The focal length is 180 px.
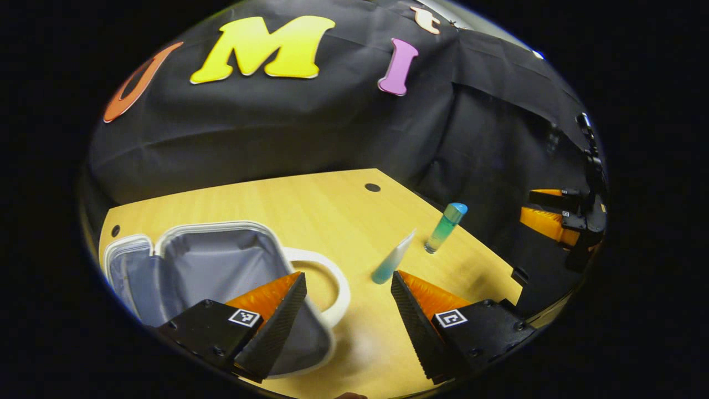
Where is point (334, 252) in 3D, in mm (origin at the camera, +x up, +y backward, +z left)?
(-101, -289, 32)

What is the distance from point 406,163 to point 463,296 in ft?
2.051

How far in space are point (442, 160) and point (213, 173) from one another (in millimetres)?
902

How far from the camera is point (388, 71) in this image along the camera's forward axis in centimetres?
41.1

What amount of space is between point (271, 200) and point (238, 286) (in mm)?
247

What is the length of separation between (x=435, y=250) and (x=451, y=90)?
800 mm

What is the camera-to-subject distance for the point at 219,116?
275 millimetres

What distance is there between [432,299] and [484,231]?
109.4 cm

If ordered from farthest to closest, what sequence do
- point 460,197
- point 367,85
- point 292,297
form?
point 460,197, point 367,85, point 292,297

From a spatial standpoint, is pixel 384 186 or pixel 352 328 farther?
pixel 384 186

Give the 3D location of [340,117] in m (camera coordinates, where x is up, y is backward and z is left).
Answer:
(0.277, -0.454, 0.038)

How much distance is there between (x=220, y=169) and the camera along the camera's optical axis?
356 millimetres

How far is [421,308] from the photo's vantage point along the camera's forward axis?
8.0 centimetres

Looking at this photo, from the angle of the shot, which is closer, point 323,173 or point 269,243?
point 269,243

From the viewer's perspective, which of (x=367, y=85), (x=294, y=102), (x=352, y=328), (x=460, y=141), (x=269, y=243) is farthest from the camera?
(x=460, y=141)

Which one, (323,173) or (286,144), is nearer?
(286,144)

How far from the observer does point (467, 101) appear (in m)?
0.552

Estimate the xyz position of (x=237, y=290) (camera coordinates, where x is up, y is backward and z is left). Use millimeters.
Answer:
(-141, -174, 161)

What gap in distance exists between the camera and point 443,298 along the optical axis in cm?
8.7

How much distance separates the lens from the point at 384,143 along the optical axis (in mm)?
604

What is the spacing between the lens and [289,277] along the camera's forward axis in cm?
12.3

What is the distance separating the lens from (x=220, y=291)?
0.161 metres

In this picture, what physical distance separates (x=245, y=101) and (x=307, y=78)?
0.168m
